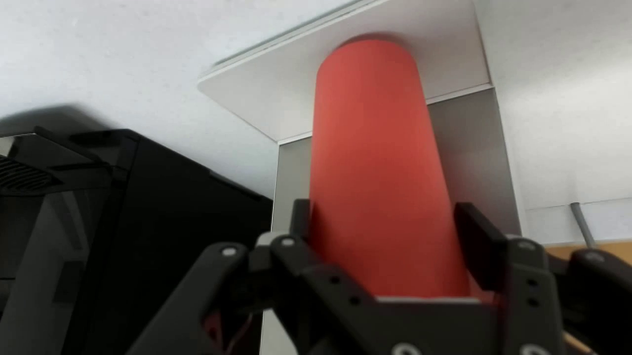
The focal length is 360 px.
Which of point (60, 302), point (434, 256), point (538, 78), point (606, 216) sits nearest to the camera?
point (434, 256)

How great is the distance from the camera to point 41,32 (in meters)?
0.238

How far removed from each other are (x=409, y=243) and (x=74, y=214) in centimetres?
31.2

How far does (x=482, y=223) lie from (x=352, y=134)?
2.60 inches

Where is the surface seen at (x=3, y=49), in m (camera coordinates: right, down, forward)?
(-0.221, -0.091, 0.255)

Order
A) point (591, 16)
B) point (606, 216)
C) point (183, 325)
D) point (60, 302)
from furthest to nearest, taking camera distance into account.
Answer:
point (606, 216), point (60, 302), point (591, 16), point (183, 325)

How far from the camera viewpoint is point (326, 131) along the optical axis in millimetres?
177

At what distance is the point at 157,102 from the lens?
1.007 ft

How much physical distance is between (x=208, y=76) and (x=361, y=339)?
0.687 ft

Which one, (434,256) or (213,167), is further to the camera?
(213,167)

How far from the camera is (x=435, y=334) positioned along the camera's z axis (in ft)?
0.278

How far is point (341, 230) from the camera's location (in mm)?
144

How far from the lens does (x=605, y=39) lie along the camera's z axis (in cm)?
22.4

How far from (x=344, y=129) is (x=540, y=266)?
9.5 cm

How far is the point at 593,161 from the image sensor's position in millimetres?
375

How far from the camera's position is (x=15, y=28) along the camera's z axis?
236 mm

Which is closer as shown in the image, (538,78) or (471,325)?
(471,325)

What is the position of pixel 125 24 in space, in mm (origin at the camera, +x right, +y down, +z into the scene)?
(-121, -98, 229)

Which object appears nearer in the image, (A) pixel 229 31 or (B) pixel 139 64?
(A) pixel 229 31

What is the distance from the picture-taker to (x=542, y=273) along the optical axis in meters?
0.099

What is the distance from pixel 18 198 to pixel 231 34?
0.360 meters

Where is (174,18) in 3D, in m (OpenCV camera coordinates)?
(-0.088, -0.099, 0.223)

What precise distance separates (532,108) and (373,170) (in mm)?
213
